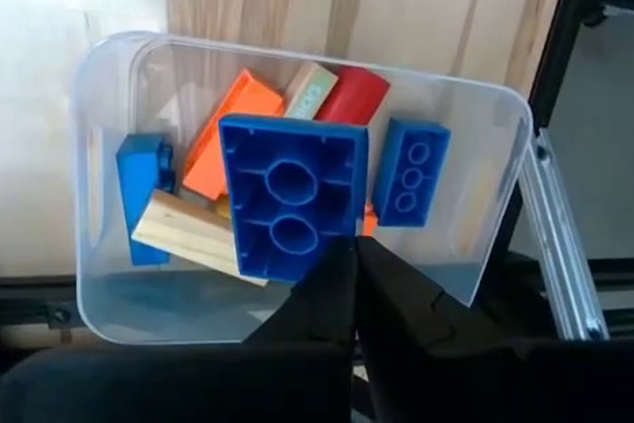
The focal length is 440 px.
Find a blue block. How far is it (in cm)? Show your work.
Pixel: (416, 138)
Edge pixels: (398, 225), (421, 121)
Size in pixels = √((421 - 398)² + (225 - 121)²) = 107 px
True size ≈ 6.5 cm
Depth = focal length · true size / size in pixels = 440 · 6.5 / 107 = 26.7 cm
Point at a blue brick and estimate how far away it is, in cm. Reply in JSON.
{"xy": [146, 175], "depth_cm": 21.8}
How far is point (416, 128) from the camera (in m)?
0.257
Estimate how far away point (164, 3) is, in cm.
21.8
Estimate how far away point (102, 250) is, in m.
0.266
